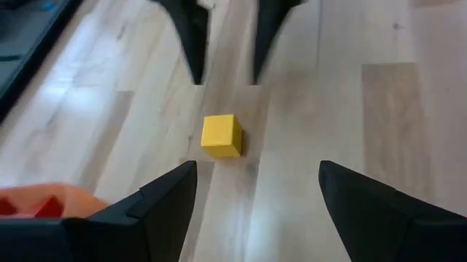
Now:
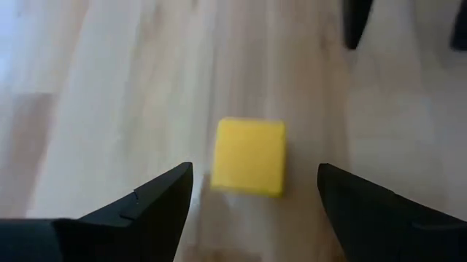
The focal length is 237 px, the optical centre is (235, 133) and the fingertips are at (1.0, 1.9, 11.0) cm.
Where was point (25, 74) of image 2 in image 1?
[123, 82]
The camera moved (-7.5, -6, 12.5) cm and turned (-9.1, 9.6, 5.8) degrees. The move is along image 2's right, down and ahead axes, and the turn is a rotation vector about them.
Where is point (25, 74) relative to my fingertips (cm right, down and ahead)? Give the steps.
Match in image 1: (123, 82)
Lens distortion: small
Without the rotation = (123, 82) rotated by (9.1, -9.6, -5.8) degrees = (55, 49)
Parallax in x = 55 - 25 = 30 px
Pixels from centre = 55 - 235 = -180 px
Depth = (focal length · move right - pixels from centre · move ahead) / parallax = (237 · (-7.5) - (-180) · 12.5) / 30 = (-1777.5 - (-2250)) / 30 = 472.5 / 30 = 15.8 cm
Right of the camera ≈ -14.2 cm
Down from the camera ≈ -4.0 cm
Offset = (right, down, depth) - fingertips = (-14.2, -4.0, 15.8) - (1.0, 1.9, 11.0) = (-15.2, -5.9, 4.8) cm
Between the fingers? no
